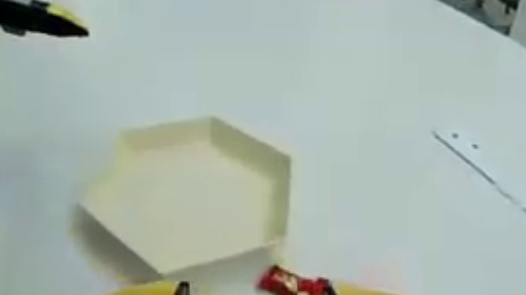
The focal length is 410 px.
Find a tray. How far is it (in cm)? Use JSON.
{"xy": [190, 192], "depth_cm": 42.5}
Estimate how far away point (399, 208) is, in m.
0.437
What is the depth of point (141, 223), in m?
0.382
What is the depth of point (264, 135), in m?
0.531
